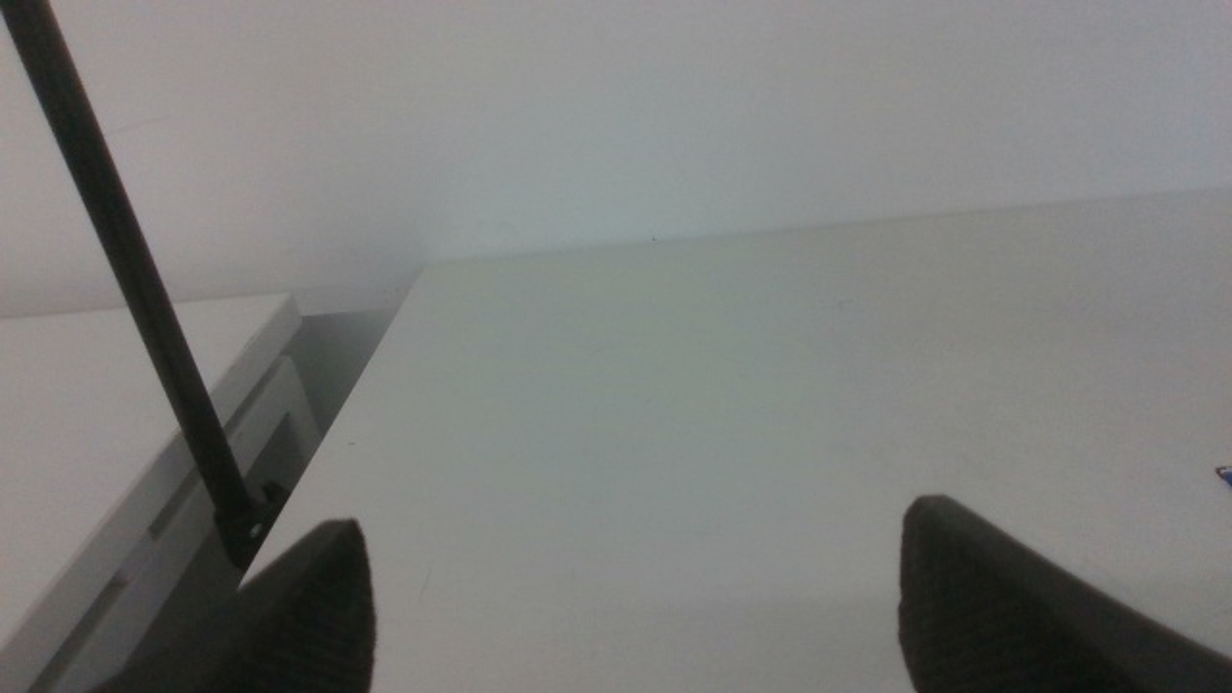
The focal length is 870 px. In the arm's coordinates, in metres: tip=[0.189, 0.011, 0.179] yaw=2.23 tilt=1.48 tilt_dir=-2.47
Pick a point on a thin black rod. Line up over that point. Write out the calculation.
Thin black rod: at (135, 289)
Going straight down, the gripper lands: below the picture
Error right in the picture ≈ -0.242 m
Error up in the picture ≈ 0.298 m
Picture right, in the arm's axes = (cos(yaw), sin(yaw)) = (cos(2.23), sin(2.23)) = (-0.612, 0.790)
Picture up, in the arm's axes = (-sin(yaw), cos(yaw)) = (-0.790, -0.612)
Move = error right × picture right + error up × picture up = -0.242 × (-0.612, 0.790) + 0.298 × (-0.790, -0.612) = (-0.087, -0.374) m
Goal = tip + move = (0.189, 0.011) + (-0.087, -0.374) = (0.102, -0.363) m
Length of the move = √((-0.087)² + (-0.374)²) = 0.384 m
Already lined up (within 0.02 m)? 0.384 ≥ 0.02, so no
